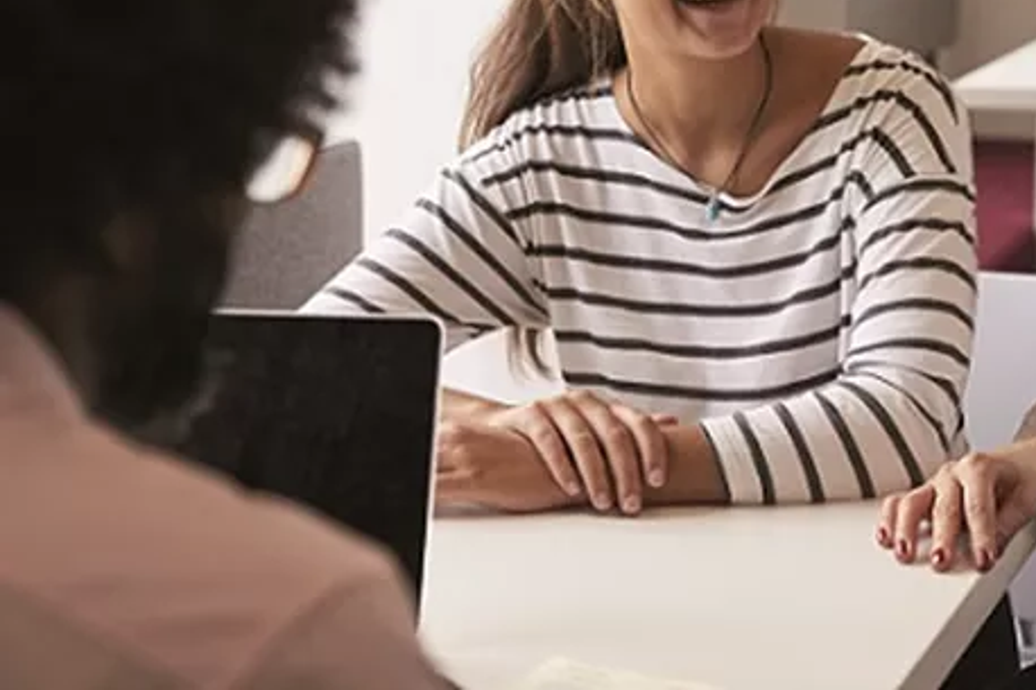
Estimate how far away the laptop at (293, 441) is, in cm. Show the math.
Endpoints: (418, 318), (418, 608)
True size ≈ 16.0 cm
Apparent size = 608 - 318 = 290 px
Focal length ≈ 3250 px
Depth = focal length · true size / apparent size = 3250 · 16.0 / 290 = 179.3 cm
